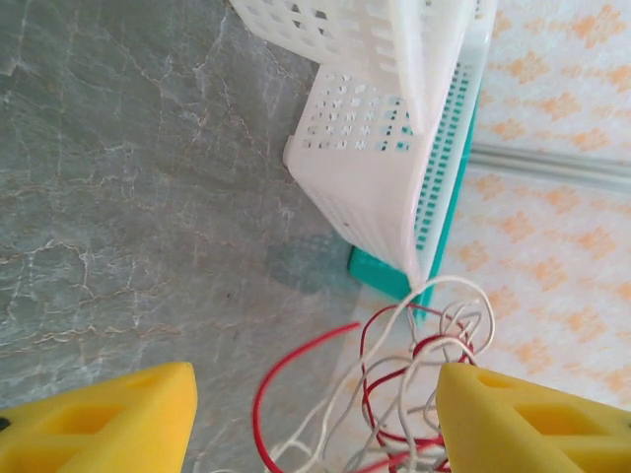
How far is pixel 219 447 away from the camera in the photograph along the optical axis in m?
0.30

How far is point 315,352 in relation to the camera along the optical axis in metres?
0.47

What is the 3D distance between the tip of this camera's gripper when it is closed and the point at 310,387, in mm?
430

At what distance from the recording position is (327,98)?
0.886ft

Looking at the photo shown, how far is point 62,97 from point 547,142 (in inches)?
29.24

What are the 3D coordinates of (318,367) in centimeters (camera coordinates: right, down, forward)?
(1.1, 17.1, 51.1)

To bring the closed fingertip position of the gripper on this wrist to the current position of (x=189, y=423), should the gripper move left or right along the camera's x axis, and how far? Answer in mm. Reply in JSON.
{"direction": "left", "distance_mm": 30}

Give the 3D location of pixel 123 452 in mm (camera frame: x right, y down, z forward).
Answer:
(-30, 34, 61)

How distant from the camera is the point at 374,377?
0.66 m

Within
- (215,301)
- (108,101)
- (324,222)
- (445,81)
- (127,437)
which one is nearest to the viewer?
(127,437)

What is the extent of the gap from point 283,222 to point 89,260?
0.17m

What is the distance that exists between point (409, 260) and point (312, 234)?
0.444ft

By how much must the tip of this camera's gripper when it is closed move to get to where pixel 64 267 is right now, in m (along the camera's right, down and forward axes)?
(-0.095, -0.023, 0.053)

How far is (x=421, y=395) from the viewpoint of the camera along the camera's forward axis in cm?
63.6

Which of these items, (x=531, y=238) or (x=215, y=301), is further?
(x=531, y=238)

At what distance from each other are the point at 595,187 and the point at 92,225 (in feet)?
2.62

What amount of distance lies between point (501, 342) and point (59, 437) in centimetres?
69.0

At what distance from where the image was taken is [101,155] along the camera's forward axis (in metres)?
0.15

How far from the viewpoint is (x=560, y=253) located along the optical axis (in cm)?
65.9

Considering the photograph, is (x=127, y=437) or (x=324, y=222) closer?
(x=127, y=437)

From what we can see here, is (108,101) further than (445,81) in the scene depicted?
No

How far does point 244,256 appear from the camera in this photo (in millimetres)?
267

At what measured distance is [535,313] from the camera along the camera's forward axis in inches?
25.09

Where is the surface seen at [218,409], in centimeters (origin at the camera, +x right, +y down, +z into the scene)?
(-6.8, 12.7, 28.4)

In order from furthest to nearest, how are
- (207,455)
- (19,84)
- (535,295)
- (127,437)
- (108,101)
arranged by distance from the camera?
(535,295) → (207,455) → (108,101) → (19,84) → (127,437)

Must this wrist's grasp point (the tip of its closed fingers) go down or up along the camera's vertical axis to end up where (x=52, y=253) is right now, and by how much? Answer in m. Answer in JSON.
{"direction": "up", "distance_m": 0.029}

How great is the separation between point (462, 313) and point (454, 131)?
1.117 ft
